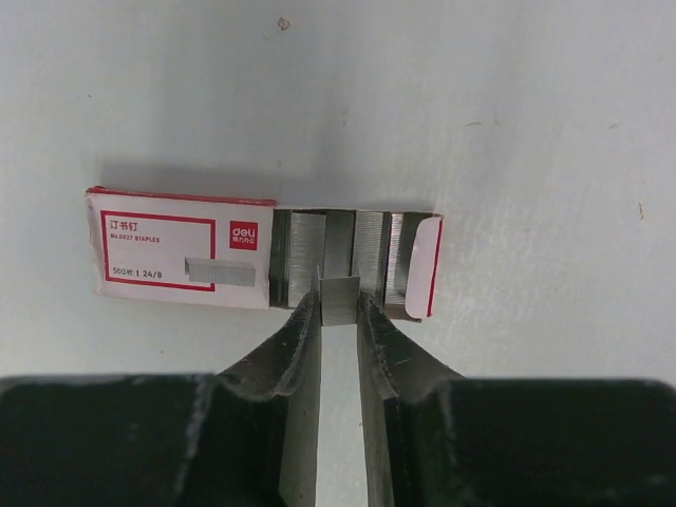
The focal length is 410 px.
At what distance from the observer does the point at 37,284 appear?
0.532 feet

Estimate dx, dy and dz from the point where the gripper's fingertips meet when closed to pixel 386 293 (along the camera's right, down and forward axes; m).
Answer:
(0.017, -0.003, 0.001)

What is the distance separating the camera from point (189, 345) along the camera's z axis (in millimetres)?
166

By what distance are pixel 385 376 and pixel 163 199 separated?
0.346 ft

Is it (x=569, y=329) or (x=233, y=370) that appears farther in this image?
(x=569, y=329)

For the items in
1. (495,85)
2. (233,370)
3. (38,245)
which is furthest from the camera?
(38,245)

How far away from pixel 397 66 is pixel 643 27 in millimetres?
79

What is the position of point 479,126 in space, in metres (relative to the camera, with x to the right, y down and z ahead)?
(0.047, -0.045, 0.141)

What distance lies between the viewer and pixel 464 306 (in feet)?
0.513

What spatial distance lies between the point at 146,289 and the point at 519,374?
5.74 inches

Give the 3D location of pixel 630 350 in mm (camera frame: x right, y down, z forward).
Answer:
(110, 36, 156)

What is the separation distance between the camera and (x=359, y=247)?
0.147 meters

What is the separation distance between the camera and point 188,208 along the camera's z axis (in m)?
0.142

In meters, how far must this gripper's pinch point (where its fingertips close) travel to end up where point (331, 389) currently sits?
0.041

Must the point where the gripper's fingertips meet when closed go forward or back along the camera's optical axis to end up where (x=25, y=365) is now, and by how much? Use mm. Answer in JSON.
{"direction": "forward", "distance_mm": 22}

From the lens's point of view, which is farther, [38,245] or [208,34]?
[38,245]

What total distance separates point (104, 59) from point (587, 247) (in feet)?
0.602

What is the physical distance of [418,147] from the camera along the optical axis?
0.144 m

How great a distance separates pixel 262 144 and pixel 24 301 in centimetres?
11.7

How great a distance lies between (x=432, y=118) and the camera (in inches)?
5.56

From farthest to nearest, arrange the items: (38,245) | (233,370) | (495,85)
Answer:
(38,245), (495,85), (233,370)

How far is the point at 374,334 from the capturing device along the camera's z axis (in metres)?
0.101

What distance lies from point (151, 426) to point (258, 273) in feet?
0.377

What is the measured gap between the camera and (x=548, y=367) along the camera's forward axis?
160 millimetres

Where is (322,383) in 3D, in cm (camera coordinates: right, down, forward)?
(-0.8, 5.2, 16.7)

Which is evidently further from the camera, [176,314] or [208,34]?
[176,314]

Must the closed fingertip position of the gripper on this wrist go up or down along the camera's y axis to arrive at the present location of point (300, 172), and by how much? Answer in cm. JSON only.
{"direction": "up", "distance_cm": 4.7}
